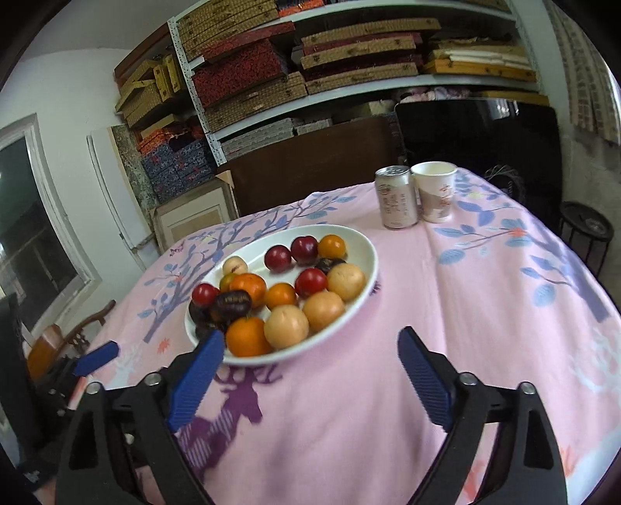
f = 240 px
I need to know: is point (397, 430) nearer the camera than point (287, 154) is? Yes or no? Yes.
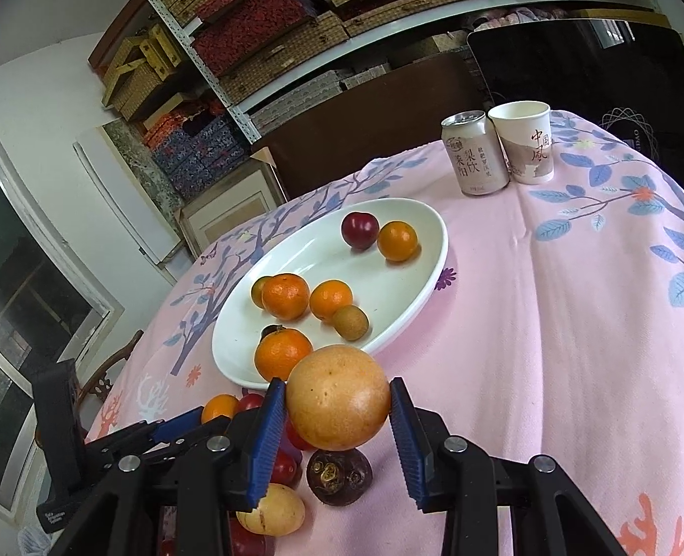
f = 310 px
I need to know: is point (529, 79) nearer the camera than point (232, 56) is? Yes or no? Yes.
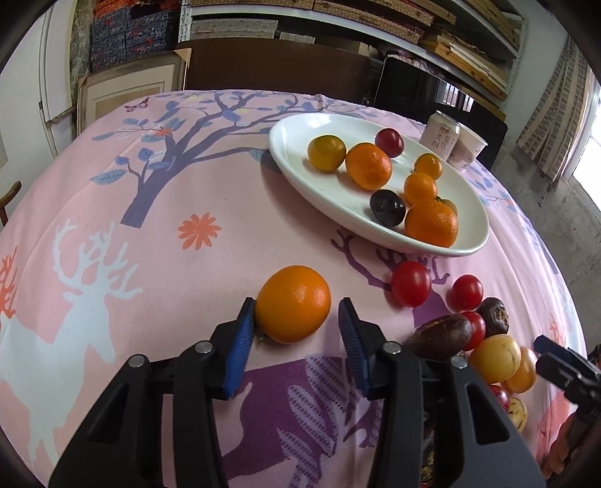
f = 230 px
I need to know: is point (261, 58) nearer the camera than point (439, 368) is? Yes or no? No.
